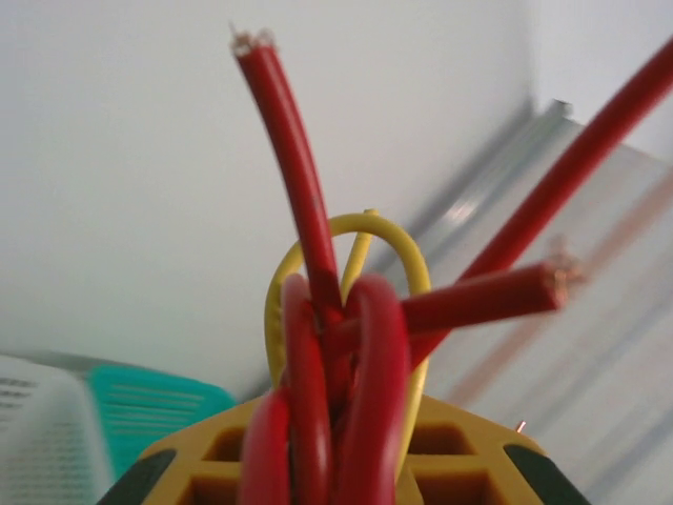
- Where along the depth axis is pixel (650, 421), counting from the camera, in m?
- about 0.606 m
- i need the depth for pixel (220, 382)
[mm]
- about 854 mm
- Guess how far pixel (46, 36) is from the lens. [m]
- about 0.381 m
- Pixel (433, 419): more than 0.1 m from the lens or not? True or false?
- false
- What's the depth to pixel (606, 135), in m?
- about 0.068 m
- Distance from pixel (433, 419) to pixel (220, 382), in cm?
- about 85.8 cm
